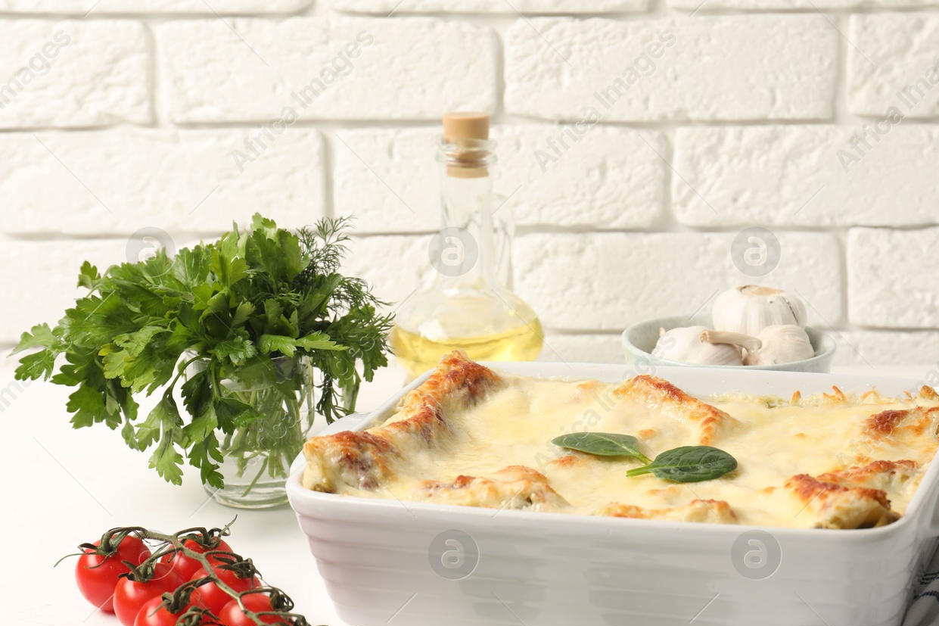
Work out how far the white ceramic baking dish at x=641, y=556 is from the camera's viewpoint. A rough figure will do.

69 centimetres.

What's the camera depth reading for the light blue bowl at x=651, y=334? A rough figure will do.

100 centimetres.

In this picture, how far from the camera is the golden browned cheese crust at x=530, y=472? A rough figure will do.

72 centimetres.

Estimate, in the real 3D scene, the distance from the golden browned cheese crust at x=530, y=472 to the light blue bowl at x=651, y=334. A rough figure will do.

30 centimetres.

Is pixel x=439, y=60 at a shallower depth than pixel x=85, y=408? Yes or no?

No.

Which is further into the scene, the glass oil bottle at x=466, y=266 or the fresh parsley bunch at x=217, y=345?

The glass oil bottle.

How far is the white ceramic baking dish at x=641, y=556 to the fresh parsley bunch at x=217, y=345? A rough figure will do.

25 centimetres.

